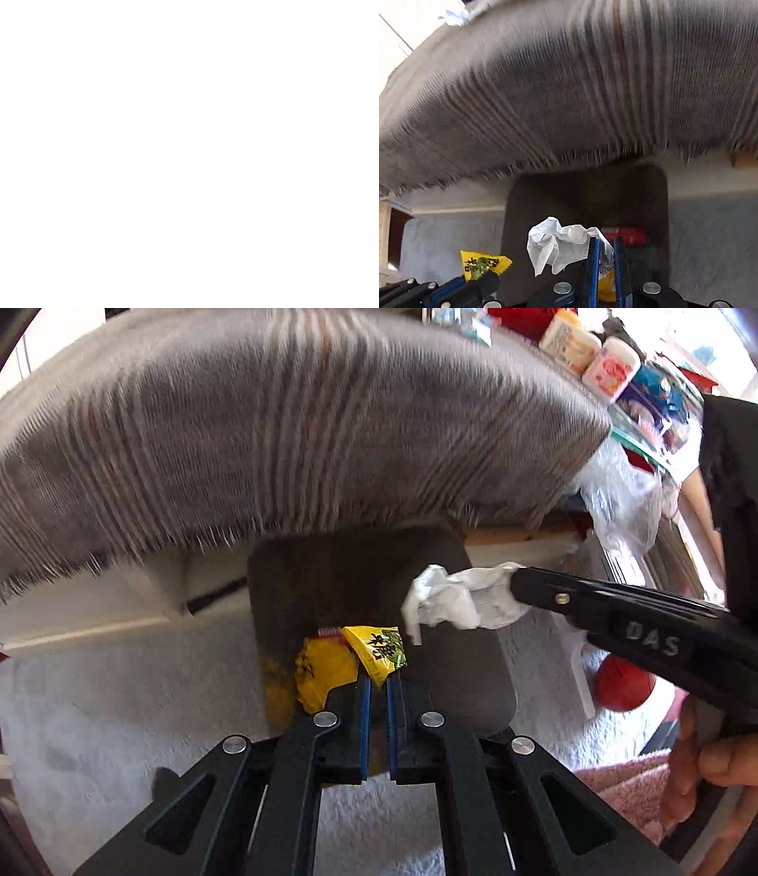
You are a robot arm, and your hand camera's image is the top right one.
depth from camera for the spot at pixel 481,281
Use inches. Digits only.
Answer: 5.2
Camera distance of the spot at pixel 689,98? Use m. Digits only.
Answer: 0.140
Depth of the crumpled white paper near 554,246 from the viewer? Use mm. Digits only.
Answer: 138
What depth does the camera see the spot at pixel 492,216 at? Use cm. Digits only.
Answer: 54.8
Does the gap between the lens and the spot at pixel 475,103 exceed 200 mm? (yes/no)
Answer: no
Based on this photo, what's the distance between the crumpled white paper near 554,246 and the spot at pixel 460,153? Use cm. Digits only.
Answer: 16.6
